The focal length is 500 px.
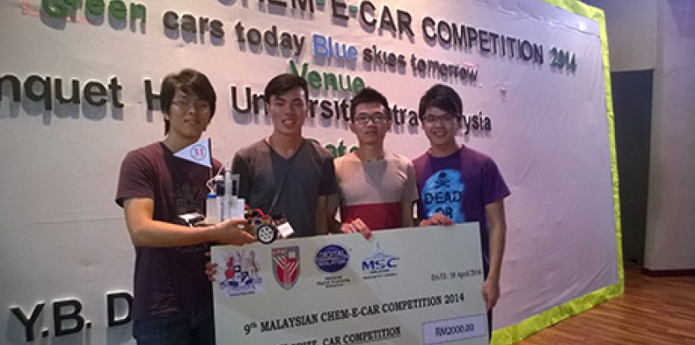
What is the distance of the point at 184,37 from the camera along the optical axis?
2004 mm

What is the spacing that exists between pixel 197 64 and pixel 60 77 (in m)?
0.50

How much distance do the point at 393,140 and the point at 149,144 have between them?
4.19ft

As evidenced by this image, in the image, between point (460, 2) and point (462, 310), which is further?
point (460, 2)

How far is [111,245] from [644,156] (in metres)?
5.47

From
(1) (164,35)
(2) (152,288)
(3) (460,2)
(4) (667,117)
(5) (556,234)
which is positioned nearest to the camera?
(2) (152,288)

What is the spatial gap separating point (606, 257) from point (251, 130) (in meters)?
3.29

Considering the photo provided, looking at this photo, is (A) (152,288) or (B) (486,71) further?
(B) (486,71)

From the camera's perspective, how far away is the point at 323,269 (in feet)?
5.78

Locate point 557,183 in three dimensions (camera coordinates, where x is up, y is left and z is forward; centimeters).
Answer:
(-8, -153, 363)

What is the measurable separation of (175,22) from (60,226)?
886mm

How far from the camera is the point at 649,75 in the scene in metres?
5.15

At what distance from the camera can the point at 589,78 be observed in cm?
393

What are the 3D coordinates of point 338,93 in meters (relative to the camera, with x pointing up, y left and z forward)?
(0.39, 0.05, 2.44)

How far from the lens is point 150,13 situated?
1.93 m

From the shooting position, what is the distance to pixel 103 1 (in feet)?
6.02

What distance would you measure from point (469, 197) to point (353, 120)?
2.00 ft

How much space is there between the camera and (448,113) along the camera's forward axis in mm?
2166

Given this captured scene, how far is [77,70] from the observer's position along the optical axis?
1.78 m

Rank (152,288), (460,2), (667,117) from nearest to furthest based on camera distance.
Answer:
(152,288) < (460,2) < (667,117)

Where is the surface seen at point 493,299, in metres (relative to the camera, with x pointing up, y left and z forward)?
(-0.51, -0.59, 2.02)

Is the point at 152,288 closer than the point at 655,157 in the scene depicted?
Yes

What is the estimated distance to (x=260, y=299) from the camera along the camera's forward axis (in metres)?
1.69
